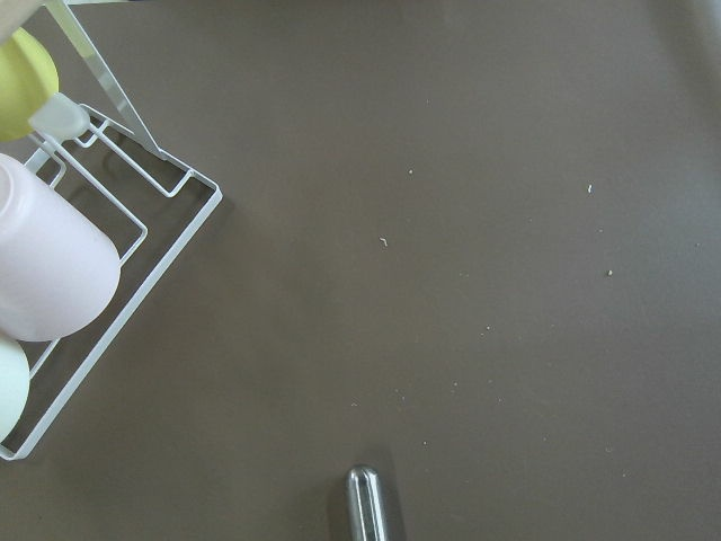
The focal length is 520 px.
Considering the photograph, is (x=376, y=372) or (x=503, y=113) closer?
(x=376, y=372)

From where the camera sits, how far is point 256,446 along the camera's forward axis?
35.7 centimetres

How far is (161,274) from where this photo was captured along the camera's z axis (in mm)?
383

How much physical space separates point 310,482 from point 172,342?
137 mm

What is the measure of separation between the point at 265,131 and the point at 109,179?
0.12 metres

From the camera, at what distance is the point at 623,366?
1.279 ft

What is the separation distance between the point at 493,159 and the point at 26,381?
1.174 ft

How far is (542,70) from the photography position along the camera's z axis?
0.46 meters

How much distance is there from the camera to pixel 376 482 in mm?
344

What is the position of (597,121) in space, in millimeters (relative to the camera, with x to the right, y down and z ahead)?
(202, -130, 446)

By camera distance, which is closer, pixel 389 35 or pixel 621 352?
pixel 621 352

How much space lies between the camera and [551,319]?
1.299ft

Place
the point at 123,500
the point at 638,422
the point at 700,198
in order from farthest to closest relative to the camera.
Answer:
the point at 700,198 → the point at 638,422 → the point at 123,500

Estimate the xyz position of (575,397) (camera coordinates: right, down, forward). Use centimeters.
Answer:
(15.6, 9.0, 38.2)

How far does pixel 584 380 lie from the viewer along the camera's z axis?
0.39m

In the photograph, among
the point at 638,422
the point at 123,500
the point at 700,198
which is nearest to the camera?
the point at 123,500

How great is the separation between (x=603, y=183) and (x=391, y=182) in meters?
0.17

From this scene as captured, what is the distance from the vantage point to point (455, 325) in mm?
390

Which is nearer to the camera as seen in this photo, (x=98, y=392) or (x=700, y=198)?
(x=98, y=392)

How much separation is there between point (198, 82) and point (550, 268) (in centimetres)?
31.9

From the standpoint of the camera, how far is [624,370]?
39.0 cm

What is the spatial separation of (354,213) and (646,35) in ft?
1.05

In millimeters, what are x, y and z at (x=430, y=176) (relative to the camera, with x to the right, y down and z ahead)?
(56, -78, 421)
